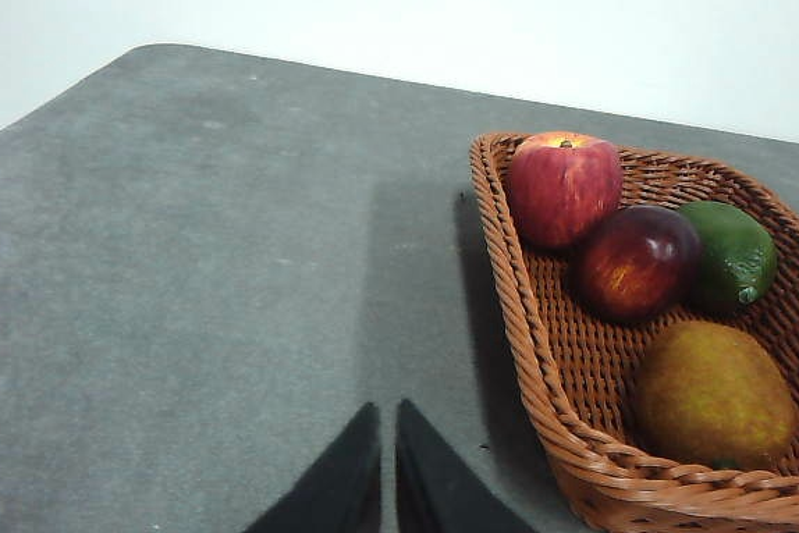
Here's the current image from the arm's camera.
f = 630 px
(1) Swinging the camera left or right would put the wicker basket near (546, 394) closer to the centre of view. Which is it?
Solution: right
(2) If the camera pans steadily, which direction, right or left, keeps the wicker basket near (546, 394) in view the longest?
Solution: right
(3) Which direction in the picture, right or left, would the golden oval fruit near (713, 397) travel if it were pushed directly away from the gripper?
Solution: right
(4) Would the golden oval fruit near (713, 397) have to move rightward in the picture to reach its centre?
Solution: no
